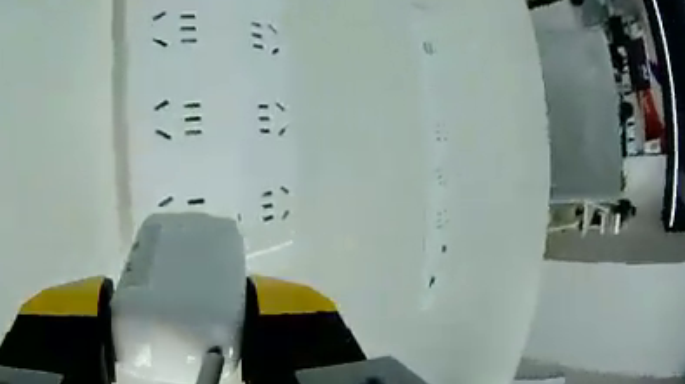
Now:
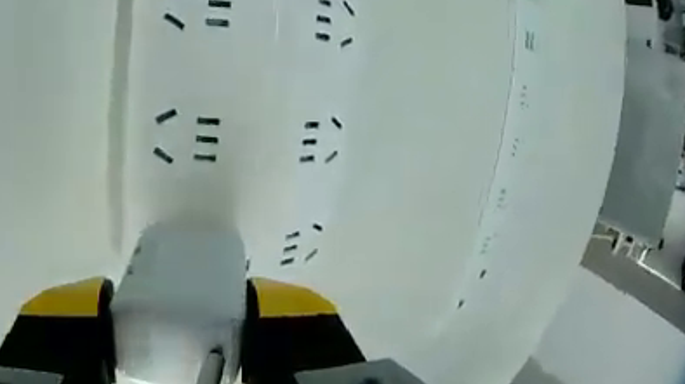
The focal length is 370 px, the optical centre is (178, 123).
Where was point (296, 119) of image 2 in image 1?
[251, 103]
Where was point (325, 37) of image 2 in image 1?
[260, 46]
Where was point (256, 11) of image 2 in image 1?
[213, 32]
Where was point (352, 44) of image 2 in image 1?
[279, 52]
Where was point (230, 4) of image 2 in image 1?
[195, 28]
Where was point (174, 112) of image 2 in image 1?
[167, 101]
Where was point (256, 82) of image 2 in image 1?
[219, 78]
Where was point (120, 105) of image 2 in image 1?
[119, 115]
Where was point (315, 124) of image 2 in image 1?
[265, 106]
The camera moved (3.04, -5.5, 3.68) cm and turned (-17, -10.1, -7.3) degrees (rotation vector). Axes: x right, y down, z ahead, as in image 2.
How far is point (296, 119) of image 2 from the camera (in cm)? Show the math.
Same point in image 1: (251, 103)
Lens distortion: small
With the camera's turn undone = (251, 103) rotated by (17, 10.1, 7.3) degrees = (339, -1)
Shift in y = -1 - 119 = -120 px
Pixels from centre = -1 - 123 = -124 px
Depth = (focal length * move down - pixels from centre * move ahead) / shift = (370 * (-5.5) - (-124) * 3.68) / (-120) = (-2035 - (-456.32)) / (-120) = -1578.68 / (-120) = 13.2 cm
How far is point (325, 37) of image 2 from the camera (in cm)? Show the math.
Same point in image 1: (260, 46)
Lens distortion: too large to triangulate
Depth ≈ 12.6 cm
